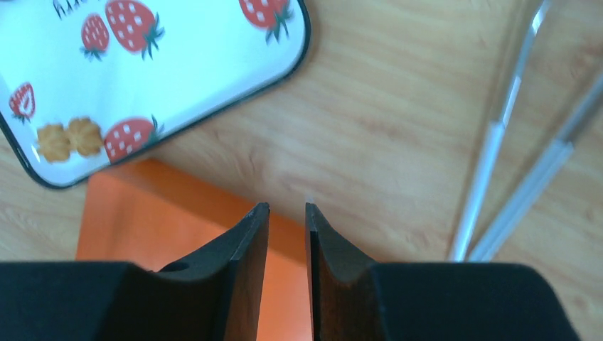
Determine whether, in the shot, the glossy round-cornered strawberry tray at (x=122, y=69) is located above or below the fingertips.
Above.
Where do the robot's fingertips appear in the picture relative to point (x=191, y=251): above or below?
Above.
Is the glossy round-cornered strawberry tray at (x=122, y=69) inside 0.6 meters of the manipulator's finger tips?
Yes.
